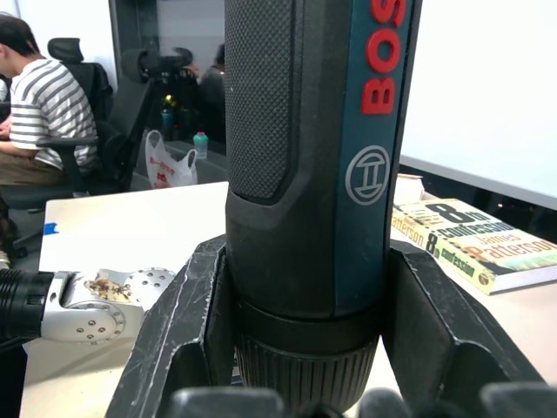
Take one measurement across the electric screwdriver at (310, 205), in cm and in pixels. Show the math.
Actual size ≈ 3.3 cm
Edge pixels: (226, 205), (391, 205)
Size in pixels = 391 − 226 = 165 px
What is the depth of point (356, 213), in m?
0.065
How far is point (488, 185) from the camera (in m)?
0.829
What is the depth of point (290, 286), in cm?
6.8
